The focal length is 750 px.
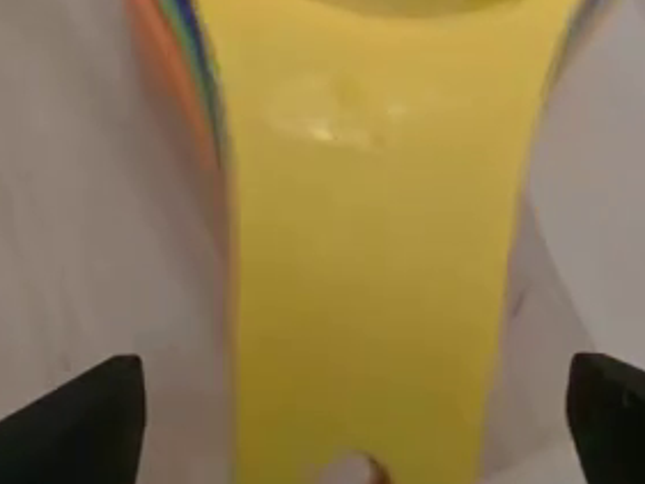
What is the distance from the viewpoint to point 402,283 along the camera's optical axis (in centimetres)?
8.9

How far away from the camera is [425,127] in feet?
0.292

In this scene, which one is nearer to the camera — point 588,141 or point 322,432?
point 322,432

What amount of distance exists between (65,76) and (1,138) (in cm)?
1.8

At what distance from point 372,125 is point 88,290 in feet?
0.253

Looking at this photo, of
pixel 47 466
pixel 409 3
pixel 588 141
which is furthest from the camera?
pixel 588 141

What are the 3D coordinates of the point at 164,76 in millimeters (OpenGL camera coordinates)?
(-33, 34, -152)

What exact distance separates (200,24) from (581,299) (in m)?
0.104

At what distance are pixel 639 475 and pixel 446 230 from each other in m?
0.037

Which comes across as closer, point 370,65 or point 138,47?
point 370,65

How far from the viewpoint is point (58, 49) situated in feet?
0.492

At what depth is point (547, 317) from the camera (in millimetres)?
155

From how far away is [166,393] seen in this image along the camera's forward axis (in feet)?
0.457

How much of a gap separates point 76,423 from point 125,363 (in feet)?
0.069

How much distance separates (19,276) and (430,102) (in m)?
0.090

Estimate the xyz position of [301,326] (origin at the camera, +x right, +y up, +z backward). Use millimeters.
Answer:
(-3, -10, -87)

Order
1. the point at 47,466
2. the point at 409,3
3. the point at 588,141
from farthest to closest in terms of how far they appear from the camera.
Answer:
the point at 588,141 → the point at 409,3 → the point at 47,466

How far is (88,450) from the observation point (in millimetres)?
82

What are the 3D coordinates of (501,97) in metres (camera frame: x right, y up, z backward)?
(0.021, 0.017, -0.091)

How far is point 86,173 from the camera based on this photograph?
14.6 centimetres

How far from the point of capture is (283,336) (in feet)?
0.286

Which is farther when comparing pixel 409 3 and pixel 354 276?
pixel 409 3

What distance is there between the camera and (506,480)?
5.76 inches
